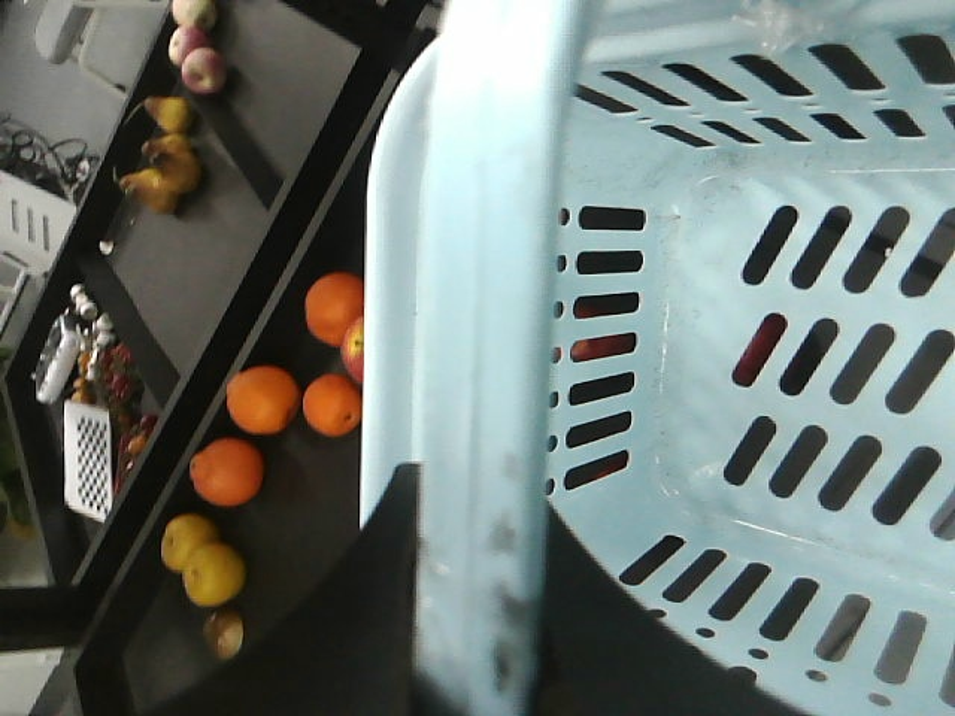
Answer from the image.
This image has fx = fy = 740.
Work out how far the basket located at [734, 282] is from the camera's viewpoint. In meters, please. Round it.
0.29 meters
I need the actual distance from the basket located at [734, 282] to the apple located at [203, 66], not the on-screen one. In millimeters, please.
1287 millimeters
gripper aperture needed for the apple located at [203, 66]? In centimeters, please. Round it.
8 centimeters
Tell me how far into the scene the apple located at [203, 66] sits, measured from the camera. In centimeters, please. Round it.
135 centimeters
